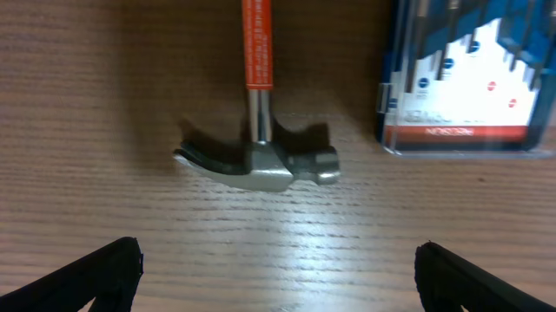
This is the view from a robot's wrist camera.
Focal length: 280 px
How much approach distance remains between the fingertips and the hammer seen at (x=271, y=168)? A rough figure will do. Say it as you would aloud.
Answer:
One inch
